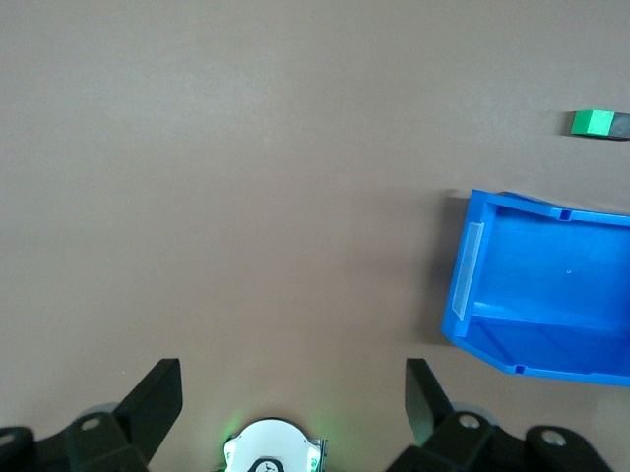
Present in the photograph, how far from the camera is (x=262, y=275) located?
0.665 meters

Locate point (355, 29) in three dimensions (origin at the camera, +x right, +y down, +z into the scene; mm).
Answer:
(57, -314, 565)

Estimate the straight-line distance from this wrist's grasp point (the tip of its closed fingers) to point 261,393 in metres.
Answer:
0.612

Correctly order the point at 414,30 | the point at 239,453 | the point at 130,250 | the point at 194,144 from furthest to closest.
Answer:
the point at 239,453 → the point at 130,250 → the point at 194,144 → the point at 414,30

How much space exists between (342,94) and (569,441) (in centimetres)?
56.7

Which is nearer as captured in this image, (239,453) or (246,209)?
(246,209)

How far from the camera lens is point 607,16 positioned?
55.3cm

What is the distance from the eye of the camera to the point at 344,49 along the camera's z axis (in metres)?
0.573

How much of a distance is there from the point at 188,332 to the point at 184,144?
33.6 cm

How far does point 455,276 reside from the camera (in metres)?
0.625

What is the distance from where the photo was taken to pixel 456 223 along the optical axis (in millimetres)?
635

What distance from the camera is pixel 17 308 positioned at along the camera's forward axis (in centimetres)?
69.1

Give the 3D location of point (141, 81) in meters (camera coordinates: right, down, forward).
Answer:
(-0.275, -0.249, 0.590)

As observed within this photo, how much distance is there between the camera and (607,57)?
22.28 inches

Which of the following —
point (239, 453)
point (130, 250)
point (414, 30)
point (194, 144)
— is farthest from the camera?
point (239, 453)

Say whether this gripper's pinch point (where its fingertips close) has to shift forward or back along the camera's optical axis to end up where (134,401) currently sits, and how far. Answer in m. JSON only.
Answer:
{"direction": "back", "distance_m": 0.047}

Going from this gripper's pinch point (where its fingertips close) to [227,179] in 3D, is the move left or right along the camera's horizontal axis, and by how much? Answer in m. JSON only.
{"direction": "left", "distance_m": 0.137}

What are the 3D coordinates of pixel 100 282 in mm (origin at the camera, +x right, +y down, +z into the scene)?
(-386, 76, 675)

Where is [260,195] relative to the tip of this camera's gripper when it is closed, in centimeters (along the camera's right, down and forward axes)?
(-8.4, -13.7, 46.6)

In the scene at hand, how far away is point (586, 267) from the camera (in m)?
0.643

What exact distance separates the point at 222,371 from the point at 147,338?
152mm

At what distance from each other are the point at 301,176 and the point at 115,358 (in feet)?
1.608

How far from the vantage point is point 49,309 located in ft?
2.264

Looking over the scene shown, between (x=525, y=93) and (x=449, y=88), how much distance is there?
0.117m

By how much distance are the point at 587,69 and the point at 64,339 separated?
994 millimetres

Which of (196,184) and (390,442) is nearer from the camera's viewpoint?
(196,184)

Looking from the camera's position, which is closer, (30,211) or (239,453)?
(30,211)
